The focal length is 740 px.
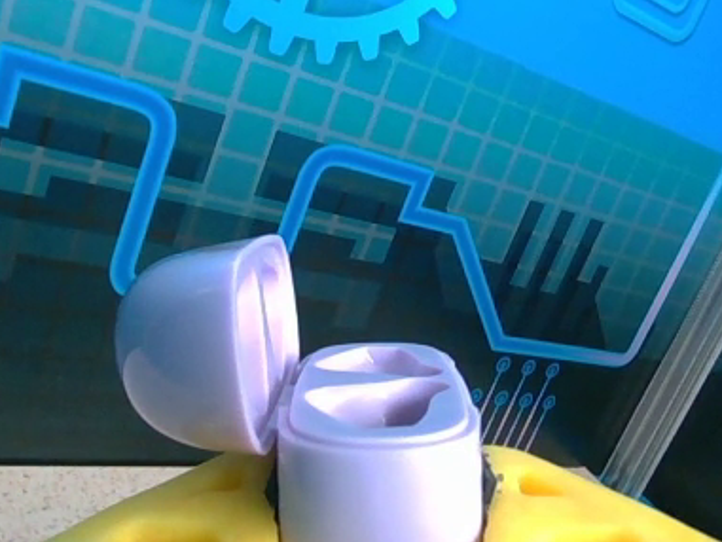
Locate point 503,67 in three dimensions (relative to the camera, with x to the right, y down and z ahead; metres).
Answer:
(0.118, -0.169, 0.601)

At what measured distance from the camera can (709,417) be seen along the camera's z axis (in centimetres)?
85.8

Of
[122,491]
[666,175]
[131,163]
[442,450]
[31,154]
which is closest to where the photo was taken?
[442,450]

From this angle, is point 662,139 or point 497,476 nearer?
point 497,476

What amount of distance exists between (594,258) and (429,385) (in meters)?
0.710

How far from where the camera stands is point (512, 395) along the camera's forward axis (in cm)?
78.4

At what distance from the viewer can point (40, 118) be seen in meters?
0.461

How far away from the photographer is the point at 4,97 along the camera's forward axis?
0.447 meters

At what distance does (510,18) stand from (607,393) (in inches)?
18.68

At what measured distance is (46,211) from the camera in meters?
0.488

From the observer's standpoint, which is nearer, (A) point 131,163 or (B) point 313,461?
(B) point 313,461

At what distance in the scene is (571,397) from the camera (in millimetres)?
832

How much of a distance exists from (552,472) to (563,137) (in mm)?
622

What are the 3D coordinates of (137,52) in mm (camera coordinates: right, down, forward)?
(-144, -141, 469)

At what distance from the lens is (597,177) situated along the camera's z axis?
2.309 ft

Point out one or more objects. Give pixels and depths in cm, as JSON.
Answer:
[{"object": "pale purple charging case", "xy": [378, 508], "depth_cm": 6.5}]

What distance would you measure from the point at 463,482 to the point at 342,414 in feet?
0.047

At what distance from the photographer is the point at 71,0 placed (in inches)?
17.31
